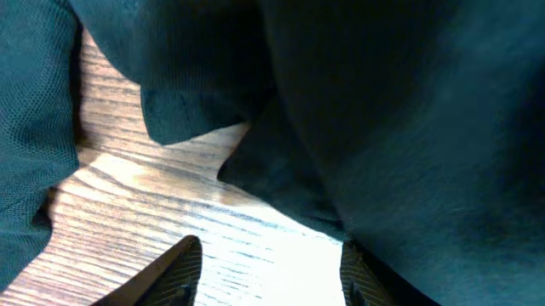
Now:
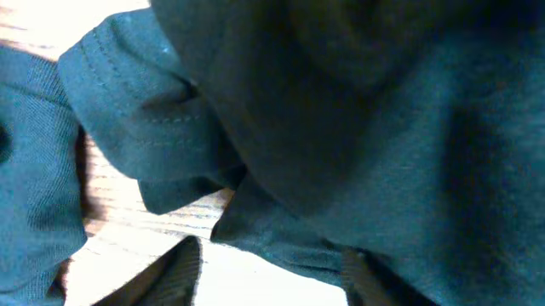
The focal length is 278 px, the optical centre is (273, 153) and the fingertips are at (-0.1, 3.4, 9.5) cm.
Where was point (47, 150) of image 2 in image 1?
[36, 55]
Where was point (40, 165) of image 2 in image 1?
[26, 70]
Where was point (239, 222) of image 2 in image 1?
[252, 161]
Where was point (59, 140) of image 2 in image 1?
[50, 45]
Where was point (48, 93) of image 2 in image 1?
out of view
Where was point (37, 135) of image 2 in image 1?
[24, 35]
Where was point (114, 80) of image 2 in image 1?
out of view
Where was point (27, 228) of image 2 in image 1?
[10, 142]
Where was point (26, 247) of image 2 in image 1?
[10, 165]
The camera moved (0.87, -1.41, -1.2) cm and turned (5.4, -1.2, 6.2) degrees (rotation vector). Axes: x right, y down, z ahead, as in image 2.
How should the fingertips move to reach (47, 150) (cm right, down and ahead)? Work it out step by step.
In image 1: (36, 55)
Lens distortion: small
With the camera's turn undone = (36, 55) rotated by (-5.4, 1.2, -6.2) degrees = (44, 109)
Parallax in y = 109 - 150 = -41 px
Pixels from centre = 109 - 153 = -44 px
Depth = (focal length · move down - pixels from centre · move ahead) / parallax = (278 · (-1.41) - (-44) · (-1.2)) / (-41) = (-391.98 - 52.8) / (-41) = -444.78 / (-41) = 10.8 cm
Right of the camera = (x - centre x) · depth / focal length = (47 - 273) · 10.8 / 278 = -8.8 cm
Down from the camera = (y - centre y) · depth / focal length = (150 - 153) · 10.8 / 278 = -0.1 cm
Offset = (right, down, depth) - fingertips = (-8.8, -0.1, 10.8) - (-0.1, 3.4, 9.5) = (-8.7, -3.5, 1.3) cm
Is that point where the fingertips would close? no
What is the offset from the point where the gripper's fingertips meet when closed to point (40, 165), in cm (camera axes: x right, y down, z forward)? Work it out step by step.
In image 1: (26, 70)
Lens distortion: small
With the camera's turn undone = (26, 70) rotated by (-5.4, 1.2, -6.2) degrees = (35, 125)
Parallax in y = 125 - 165 = -40 px
Pixels from centre = 125 - 153 = -28 px
Depth = (focal length · move down - pixels from centre · move ahead) / parallax = (278 · (-1.41) - (-28) · (-1.2)) / (-40) = (-391.98 - 33.6) / (-40) = -425.58 / (-40) = 10.6 cm
Right of the camera = (x - centre x) · depth / focal length = (40 - 273) · 10.6 / 278 = -8.9 cm
Down from the camera = (y - centre y) · depth / focal length = (165 - 153) · 10.6 / 278 = 0.5 cm
Offset = (right, down, depth) - fingertips = (-8.9, 0.5, 10.6) - (-0.1, 3.4, 9.5) = (-8.8, -2.9, 1.1) cm
Is that point where the fingertips would close? no
